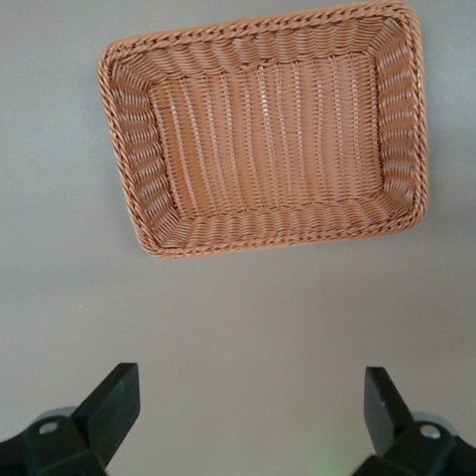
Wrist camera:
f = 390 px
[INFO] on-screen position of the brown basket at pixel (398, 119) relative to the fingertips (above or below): above
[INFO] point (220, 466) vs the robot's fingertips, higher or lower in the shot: lower
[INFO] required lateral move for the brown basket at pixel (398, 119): right
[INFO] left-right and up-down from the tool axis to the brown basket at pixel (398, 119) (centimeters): right 15.0 and up 17.9
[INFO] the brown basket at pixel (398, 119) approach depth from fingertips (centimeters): 29.7
